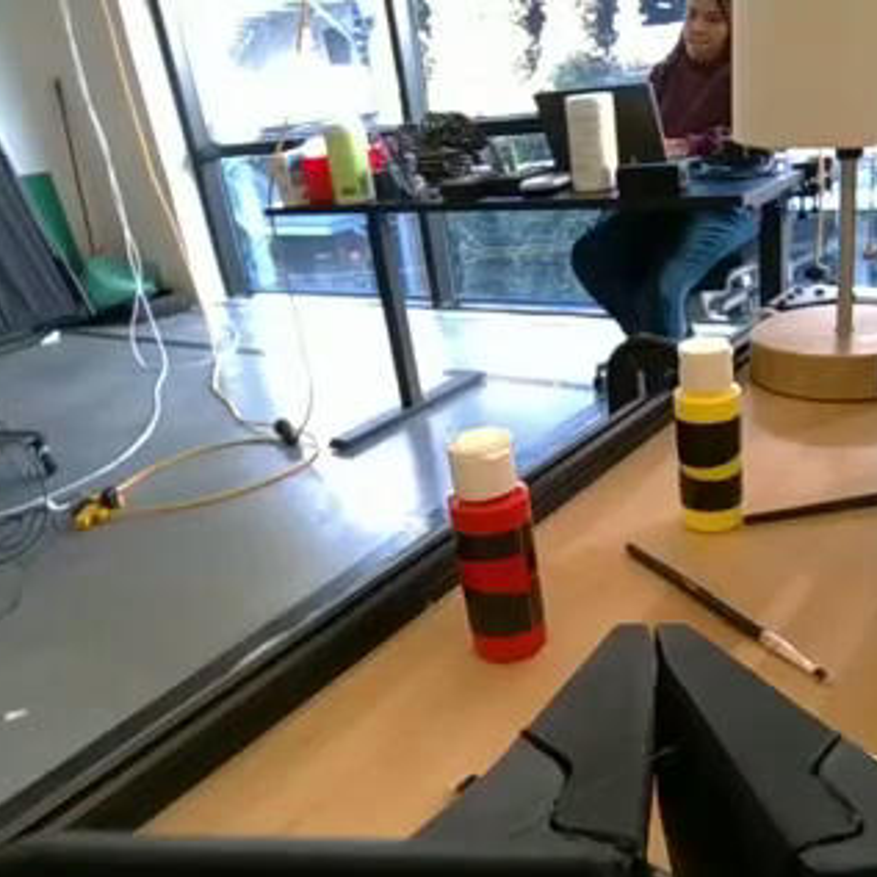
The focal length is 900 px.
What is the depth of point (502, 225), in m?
4.112
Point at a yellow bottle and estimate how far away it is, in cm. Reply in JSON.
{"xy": [709, 430], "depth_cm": 45.1}
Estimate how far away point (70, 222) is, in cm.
490.2
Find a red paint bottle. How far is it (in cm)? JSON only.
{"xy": [488, 502], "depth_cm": 36.1}
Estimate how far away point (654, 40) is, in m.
3.406
